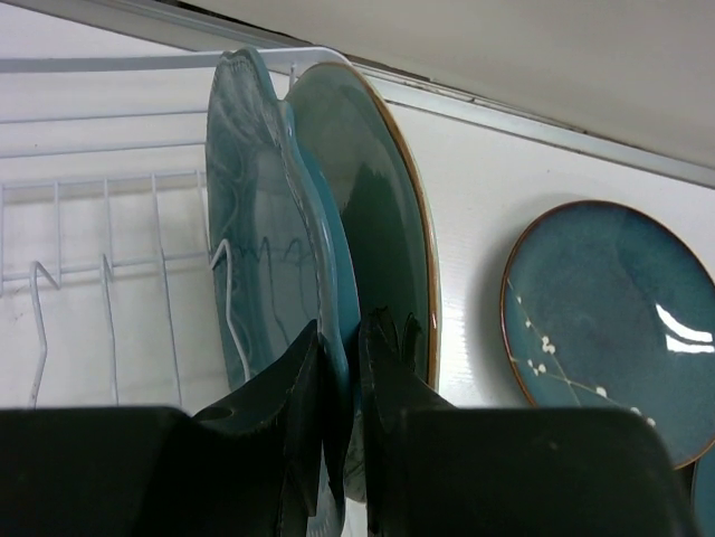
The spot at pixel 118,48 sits 351 mm from the camera.
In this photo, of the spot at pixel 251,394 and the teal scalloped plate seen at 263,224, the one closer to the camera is the spot at pixel 251,394.
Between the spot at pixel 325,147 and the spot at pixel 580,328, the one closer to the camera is the spot at pixel 325,147.
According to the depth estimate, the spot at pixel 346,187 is 175 mm from the camera.
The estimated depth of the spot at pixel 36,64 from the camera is 331 mm.
